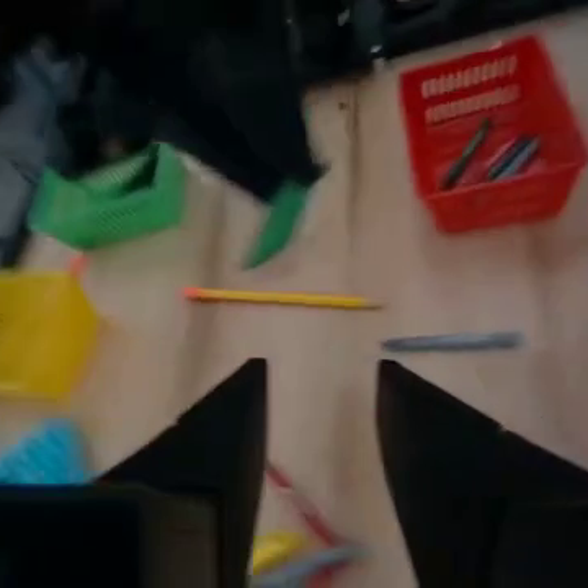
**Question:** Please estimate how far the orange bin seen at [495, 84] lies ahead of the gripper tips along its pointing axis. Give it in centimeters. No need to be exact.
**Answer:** 38

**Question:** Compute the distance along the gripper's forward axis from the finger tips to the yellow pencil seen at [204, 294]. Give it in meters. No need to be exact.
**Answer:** 0.34

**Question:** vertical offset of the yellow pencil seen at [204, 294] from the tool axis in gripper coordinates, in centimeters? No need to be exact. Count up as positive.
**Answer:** -10

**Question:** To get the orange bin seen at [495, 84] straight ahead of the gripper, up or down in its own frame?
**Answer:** up

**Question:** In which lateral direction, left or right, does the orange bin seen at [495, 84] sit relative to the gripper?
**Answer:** right

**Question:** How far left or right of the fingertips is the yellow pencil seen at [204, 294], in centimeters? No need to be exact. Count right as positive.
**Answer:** -8

